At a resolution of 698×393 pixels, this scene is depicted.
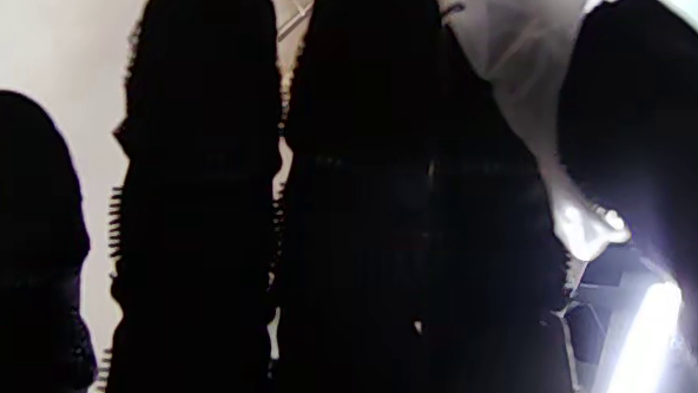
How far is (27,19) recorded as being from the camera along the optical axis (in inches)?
25.18

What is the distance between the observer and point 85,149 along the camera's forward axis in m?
0.68

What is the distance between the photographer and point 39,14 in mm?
647

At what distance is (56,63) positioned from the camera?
0.66 meters
